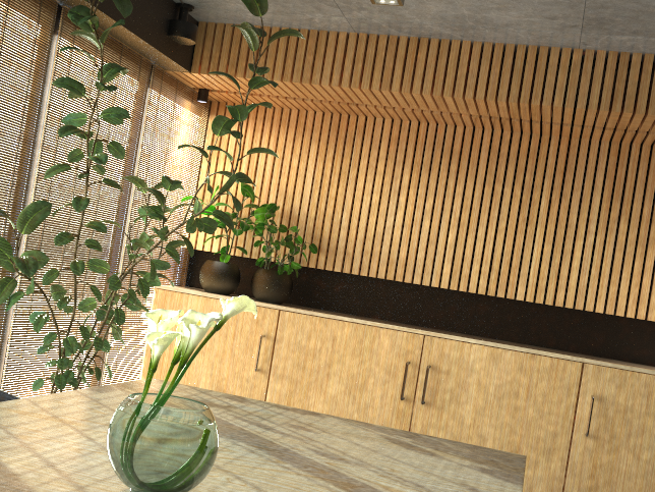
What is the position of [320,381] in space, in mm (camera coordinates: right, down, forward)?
(-58, 1130, 7536)

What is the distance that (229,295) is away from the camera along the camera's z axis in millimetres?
8042

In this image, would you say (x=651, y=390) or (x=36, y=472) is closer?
(x=36, y=472)

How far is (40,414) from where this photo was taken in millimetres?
3065

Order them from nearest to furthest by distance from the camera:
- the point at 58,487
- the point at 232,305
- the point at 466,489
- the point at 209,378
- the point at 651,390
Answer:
the point at 58,487 → the point at 232,305 → the point at 466,489 → the point at 651,390 → the point at 209,378

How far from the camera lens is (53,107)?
19.5ft

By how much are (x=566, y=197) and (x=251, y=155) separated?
2.83 metres

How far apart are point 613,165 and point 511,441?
2.45 meters

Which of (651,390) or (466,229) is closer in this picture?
(651,390)

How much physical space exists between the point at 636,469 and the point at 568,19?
3.34m

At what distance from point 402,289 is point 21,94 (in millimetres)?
3885

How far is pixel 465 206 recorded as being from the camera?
7982 mm

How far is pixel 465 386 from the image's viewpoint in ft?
23.8

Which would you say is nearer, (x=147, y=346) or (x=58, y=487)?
(x=58, y=487)

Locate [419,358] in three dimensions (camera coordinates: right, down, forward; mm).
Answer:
(740, 906, 7369)

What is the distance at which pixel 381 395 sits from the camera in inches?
292

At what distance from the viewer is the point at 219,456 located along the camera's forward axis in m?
2.89

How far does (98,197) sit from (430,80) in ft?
8.77

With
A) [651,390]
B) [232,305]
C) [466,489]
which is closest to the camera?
[232,305]

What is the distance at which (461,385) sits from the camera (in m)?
7.28

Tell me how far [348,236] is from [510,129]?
5.62ft

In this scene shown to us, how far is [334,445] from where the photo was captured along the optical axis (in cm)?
345

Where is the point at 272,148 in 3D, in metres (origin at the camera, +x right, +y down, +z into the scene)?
(-0.52, -0.91, 8.42)
